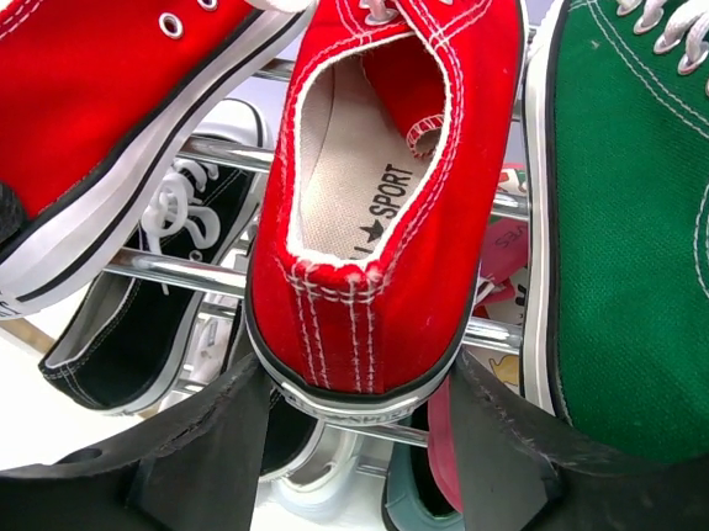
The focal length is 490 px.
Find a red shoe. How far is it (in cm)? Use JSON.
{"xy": [384, 179], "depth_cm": 12.4}
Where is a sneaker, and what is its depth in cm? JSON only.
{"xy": [647, 341], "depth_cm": 10.8}
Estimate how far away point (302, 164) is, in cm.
11.4
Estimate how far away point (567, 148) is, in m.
0.155
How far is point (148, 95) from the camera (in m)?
0.160
